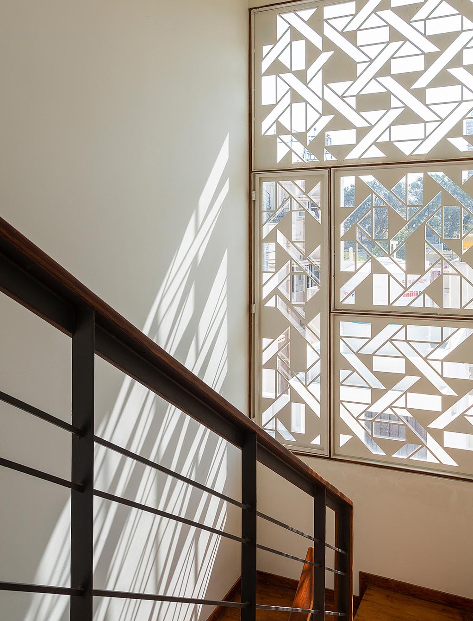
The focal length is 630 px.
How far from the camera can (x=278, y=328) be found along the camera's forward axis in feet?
12.6

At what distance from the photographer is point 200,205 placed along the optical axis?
3319 mm

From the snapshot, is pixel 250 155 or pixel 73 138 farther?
pixel 250 155

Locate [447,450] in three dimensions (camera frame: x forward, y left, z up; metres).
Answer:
(3.49, -1.17, -0.77)

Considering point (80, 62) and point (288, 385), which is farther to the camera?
point (288, 385)

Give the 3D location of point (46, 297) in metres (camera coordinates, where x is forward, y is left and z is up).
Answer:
(0.99, 0.30, 0.02)

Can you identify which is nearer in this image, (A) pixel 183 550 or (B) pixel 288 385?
(A) pixel 183 550

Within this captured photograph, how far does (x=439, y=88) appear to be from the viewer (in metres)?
3.38

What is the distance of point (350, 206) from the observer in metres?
3.61

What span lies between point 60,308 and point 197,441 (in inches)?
93.4

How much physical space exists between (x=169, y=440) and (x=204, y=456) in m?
0.41

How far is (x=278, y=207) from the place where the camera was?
12.5 ft

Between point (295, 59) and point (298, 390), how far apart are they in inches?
78.6

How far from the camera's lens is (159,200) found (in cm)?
295

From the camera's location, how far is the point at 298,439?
3841mm

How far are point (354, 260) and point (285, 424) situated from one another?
1.09 metres

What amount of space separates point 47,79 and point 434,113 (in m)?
2.14

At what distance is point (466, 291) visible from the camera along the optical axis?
11.1 feet

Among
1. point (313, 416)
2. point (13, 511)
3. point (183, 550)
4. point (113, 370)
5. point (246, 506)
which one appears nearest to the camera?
point (246, 506)

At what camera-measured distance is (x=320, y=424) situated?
3.78m

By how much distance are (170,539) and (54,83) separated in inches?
82.9

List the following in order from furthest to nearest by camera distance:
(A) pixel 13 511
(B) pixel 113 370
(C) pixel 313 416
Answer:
(C) pixel 313 416 → (B) pixel 113 370 → (A) pixel 13 511

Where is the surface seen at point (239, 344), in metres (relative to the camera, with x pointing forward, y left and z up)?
(3.82, -0.02, -0.20)
